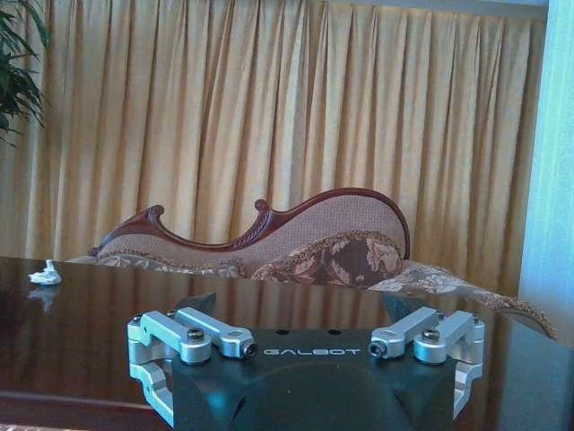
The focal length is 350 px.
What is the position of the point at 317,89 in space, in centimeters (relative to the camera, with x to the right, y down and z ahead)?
(24.0, -88.6, 241.5)

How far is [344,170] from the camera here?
2451mm

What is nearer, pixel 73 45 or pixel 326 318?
pixel 326 318

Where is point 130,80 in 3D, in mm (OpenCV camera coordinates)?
(-1043, -941, 2384)

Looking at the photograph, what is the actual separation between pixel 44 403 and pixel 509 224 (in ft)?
9.225

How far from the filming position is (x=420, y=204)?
7.976 feet

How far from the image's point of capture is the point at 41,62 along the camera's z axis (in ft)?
7.735

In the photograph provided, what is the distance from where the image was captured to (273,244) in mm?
1851

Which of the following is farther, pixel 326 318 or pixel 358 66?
pixel 358 66

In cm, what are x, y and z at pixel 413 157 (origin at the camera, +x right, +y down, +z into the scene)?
(90.4, -41.7, 242.0)

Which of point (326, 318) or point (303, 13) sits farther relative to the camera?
point (303, 13)

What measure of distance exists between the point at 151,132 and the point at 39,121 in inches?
29.42

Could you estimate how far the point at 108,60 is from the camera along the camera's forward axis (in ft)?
7.789

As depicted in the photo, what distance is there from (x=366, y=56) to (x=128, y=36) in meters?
1.633

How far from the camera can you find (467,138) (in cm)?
241.2

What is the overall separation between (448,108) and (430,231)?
2.845ft

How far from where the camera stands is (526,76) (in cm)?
240.7

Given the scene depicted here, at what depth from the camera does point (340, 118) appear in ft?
7.929

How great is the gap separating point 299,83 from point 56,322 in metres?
2.254

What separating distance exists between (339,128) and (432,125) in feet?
2.135

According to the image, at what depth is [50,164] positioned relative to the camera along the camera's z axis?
2401mm
